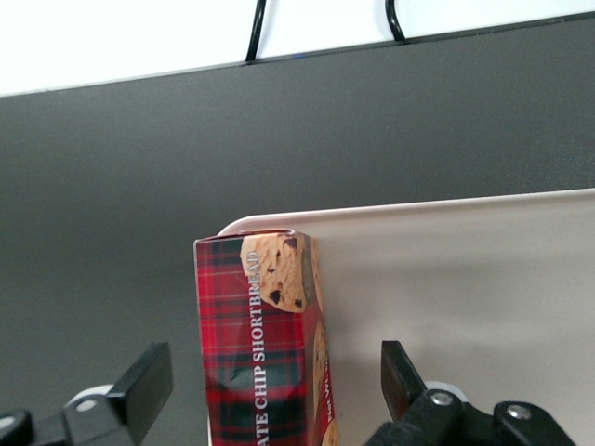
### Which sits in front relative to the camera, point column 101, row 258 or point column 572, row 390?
Point column 572, row 390

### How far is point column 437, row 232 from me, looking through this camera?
8.3 inches

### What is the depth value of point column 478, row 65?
9.0 inches

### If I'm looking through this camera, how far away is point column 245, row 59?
9.8 inches

